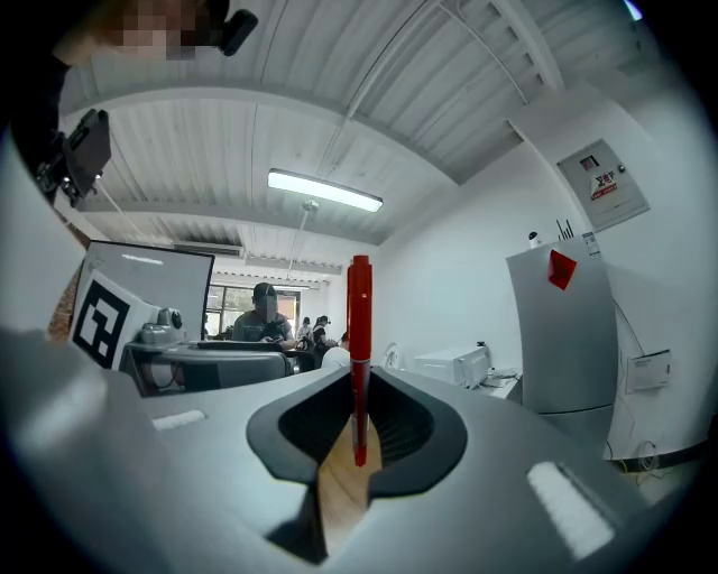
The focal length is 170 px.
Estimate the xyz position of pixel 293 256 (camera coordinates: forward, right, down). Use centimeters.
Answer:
(352.0, -148.1, -62.8)

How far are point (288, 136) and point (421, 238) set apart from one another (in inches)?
71.27

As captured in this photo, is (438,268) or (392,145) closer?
(392,145)

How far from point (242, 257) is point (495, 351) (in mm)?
3868

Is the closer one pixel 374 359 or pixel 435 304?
pixel 435 304

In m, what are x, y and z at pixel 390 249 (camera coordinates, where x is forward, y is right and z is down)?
(2.590, 0.462, -0.555)

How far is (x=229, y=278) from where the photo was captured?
398.6 centimetres

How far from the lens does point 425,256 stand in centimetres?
194.4

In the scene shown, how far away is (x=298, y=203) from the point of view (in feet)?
6.707

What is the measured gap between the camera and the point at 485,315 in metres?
1.266

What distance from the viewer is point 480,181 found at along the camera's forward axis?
1.317 m

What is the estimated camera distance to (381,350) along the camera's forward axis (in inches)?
100.28

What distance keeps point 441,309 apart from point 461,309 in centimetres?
24.1

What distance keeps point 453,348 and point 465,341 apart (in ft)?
0.470

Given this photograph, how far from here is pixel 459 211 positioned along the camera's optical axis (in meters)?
1.551

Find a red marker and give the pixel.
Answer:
(359, 335)

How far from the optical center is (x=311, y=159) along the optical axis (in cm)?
144.3

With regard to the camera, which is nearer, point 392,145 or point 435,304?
point 392,145
